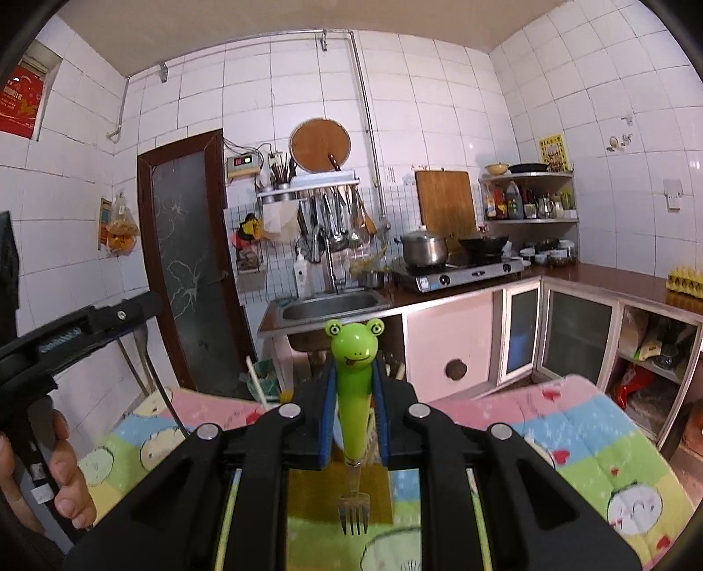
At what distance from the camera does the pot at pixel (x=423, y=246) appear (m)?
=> 1.307 m
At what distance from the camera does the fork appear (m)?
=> 0.117 m
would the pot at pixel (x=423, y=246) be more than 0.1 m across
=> yes
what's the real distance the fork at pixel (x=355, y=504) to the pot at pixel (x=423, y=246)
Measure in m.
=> 1.284 m
